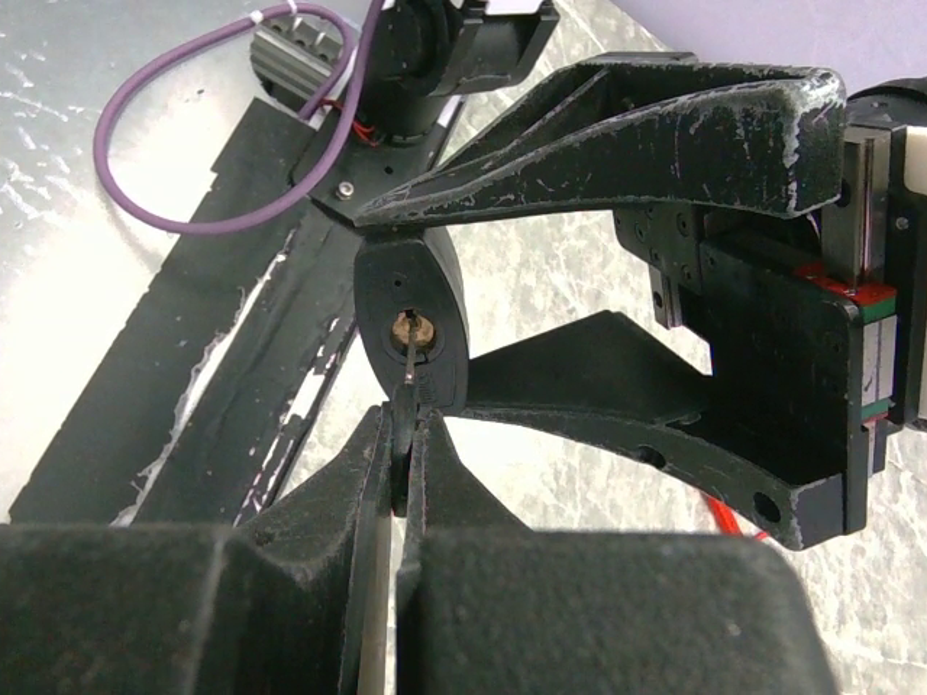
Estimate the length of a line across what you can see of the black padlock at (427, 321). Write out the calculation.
Actual span ≈ 3.0 cm
Opposite edges: (360, 327), (465, 319)
Apparent span = √((465 − 360)² + (327 − 319)²) = 105 px
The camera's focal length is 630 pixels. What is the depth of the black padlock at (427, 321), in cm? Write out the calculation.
Depth = focal length × actual span ÷ apparent span = 630 × 3.0 ÷ 105 = 18.0 cm
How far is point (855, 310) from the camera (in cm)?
11.6
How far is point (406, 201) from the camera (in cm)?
17.0
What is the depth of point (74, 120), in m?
0.37
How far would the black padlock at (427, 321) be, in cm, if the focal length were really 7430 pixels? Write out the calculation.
Depth = focal length × actual span ÷ apparent span = 7430 × 3.0 ÷ 105 = 212.3 cm
